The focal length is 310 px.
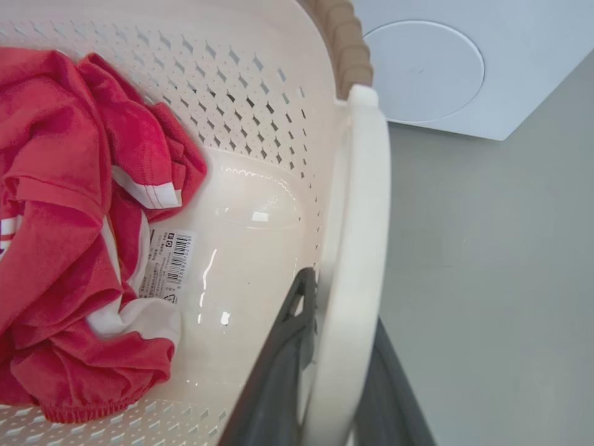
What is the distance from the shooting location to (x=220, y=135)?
0.20m

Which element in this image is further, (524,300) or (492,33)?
(524,300)

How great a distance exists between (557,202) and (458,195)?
0.07m

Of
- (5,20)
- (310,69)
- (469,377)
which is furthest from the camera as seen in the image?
(469,377)

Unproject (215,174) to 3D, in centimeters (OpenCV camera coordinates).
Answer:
(-5.8, -3.5, 22.4)

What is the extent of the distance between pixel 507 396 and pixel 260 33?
25.2cm

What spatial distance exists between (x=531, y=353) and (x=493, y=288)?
48mm

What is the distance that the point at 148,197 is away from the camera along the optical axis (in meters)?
0.20

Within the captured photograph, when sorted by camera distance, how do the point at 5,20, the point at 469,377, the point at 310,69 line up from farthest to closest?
the point at 469,377
the point at 5,20
the point at 310,69

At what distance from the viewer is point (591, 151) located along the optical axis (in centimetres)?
20.2

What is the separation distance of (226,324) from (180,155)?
0.12 metres

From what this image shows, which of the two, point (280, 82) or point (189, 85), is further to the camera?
point (189, 85)

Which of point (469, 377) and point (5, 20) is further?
point (469, 377)

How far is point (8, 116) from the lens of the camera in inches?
6.29

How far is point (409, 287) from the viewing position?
20.4 centimetres

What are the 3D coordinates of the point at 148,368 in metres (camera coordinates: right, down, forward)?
(-0.084, 0.082, 0.177)

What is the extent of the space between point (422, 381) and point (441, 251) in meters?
0.09

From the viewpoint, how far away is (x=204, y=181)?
224 mm

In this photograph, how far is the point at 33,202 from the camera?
15.8 centimetres

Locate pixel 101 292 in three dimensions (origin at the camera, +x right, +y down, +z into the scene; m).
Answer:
(-0.103, 0.037, 0.167)

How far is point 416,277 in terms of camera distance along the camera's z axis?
204mm

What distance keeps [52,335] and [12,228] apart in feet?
0.20

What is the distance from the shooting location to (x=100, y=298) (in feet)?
0.54
